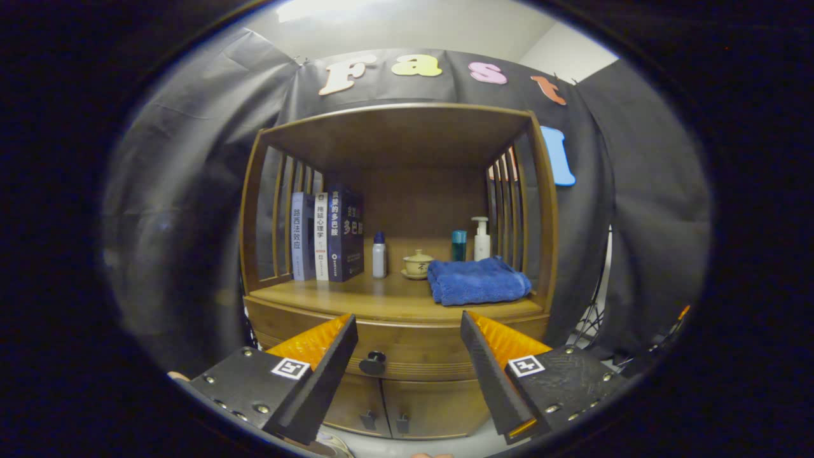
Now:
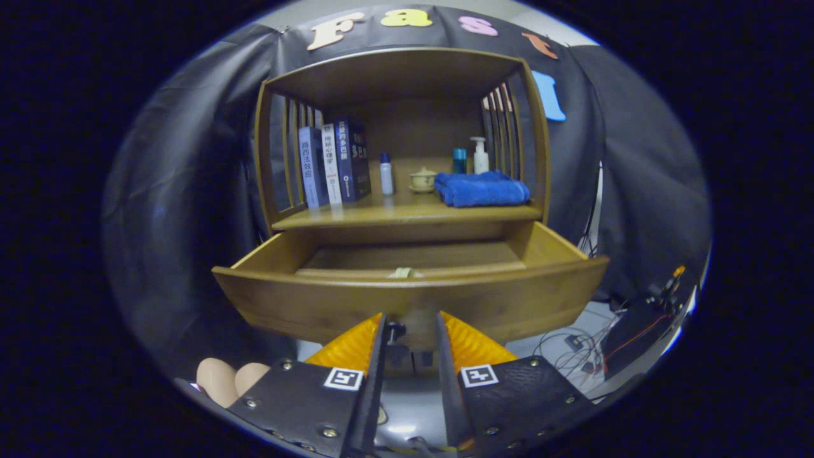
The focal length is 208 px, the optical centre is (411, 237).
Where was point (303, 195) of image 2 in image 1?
[289, 265]
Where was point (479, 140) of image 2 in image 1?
[482, 220]
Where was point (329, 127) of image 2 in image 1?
[323, 196]
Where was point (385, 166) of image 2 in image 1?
[378, 247]
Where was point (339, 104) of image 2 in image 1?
[339, 166]
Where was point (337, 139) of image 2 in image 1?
[329, 212]
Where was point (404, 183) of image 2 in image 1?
[398, 265]
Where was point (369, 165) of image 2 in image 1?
[363, 242]
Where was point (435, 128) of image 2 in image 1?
[436, 204]
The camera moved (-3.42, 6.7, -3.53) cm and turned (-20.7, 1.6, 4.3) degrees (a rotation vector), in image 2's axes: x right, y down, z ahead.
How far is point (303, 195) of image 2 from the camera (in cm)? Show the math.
Same point in image 1: (289, 265)
Lens distortion: too large to triangulate
Depth by eye ≈ 49.1 cm
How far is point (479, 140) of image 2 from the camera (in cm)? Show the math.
Same point in image 1: (482, 220)
Lens distortion: too large to triangulate
Depth by eye ≈ 51.9 cm
